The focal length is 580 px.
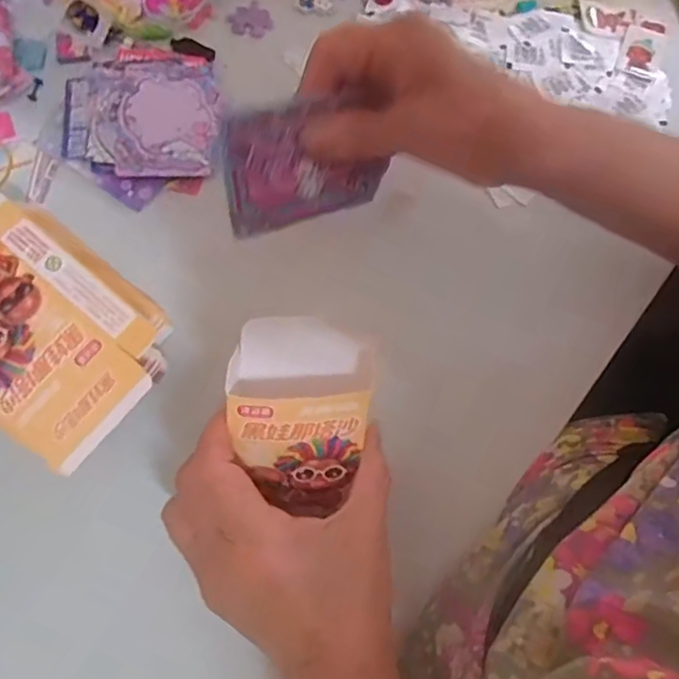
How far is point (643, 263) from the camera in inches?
13.85

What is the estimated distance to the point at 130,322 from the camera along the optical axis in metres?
0.30

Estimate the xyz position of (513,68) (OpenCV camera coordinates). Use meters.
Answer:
(0.122, -0.190, 0.405)

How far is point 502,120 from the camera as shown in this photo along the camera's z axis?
0.854ft

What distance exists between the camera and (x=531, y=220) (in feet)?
1.21

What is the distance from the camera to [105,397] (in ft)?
0.95

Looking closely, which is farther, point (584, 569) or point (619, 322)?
point (619, 322)

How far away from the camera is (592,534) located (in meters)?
0.26

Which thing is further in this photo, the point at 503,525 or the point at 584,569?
the point at 503,525

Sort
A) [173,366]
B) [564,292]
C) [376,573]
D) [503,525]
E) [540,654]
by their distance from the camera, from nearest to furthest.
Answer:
[540,654] < [376,573] < [503,525] < [173,366] < [564,292]

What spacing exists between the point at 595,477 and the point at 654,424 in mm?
66

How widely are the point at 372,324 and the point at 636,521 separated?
216 mm

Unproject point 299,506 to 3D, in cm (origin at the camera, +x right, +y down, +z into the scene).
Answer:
(-2.0, 8.4, 29.2)

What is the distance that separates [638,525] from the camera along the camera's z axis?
0.24m

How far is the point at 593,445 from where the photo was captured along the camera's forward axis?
1.073 feet

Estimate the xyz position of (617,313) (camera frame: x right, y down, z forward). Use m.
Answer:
(0.177, -0.017, 0.367)

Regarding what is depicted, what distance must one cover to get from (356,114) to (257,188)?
0.06m

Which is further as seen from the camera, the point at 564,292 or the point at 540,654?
the point at 564,292

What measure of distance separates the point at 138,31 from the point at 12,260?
0.660 feet

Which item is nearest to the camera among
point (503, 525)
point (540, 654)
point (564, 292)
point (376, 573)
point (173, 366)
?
point (540, 654)

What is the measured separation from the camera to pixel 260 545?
0.24 m

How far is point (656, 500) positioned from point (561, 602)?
0.197ft

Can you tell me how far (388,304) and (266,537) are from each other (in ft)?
0.70
